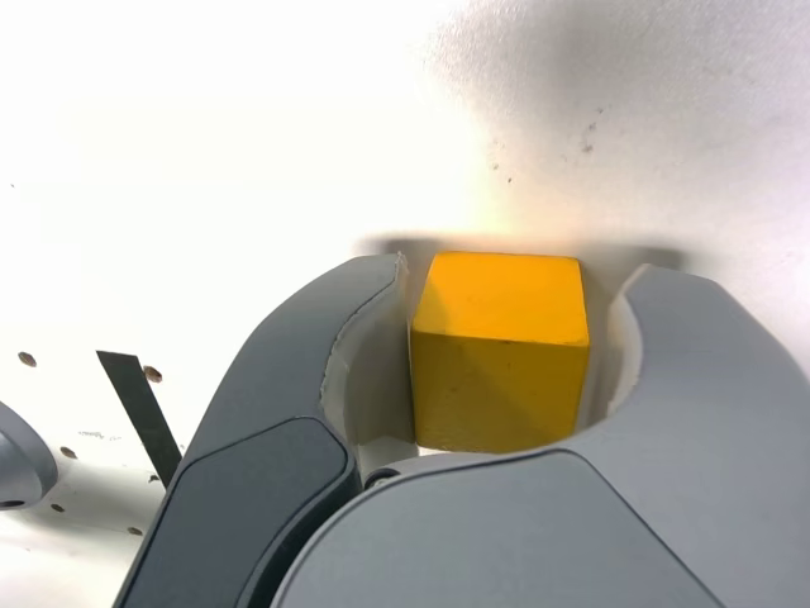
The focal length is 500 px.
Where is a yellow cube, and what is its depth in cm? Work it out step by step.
Pixel: (503, 347)
Endpoints: (411, 348), (588, 357)
Size in the image = √((588 − 411)² + (357 − 348)²) = 177 px
Real size ≈ 3.9 cm
Distance from the camera = focal length × real size ÷ size in the image = 500 × 3.9 ÷ 177 = 11.0 cm
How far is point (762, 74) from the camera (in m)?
0.11
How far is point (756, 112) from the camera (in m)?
0.11
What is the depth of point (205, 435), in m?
0.07
